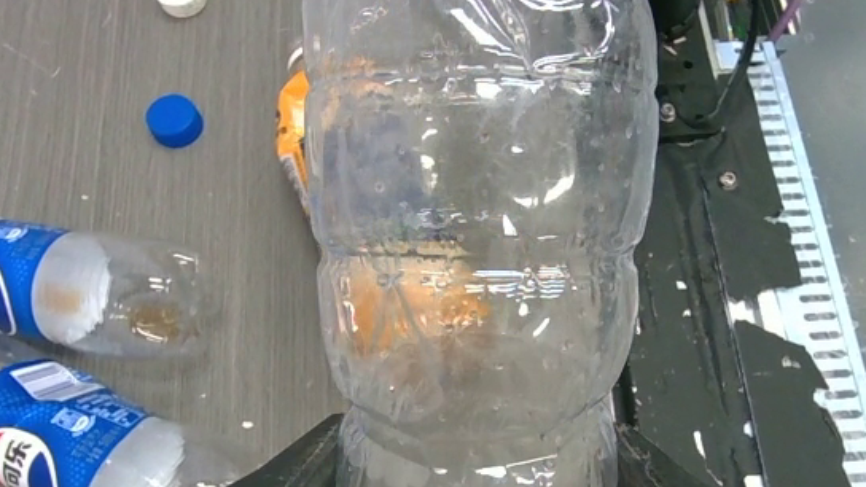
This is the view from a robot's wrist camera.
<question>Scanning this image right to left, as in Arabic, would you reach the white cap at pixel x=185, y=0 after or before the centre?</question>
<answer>after</answer>
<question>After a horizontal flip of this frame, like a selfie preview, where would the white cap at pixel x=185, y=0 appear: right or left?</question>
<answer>right</answer>
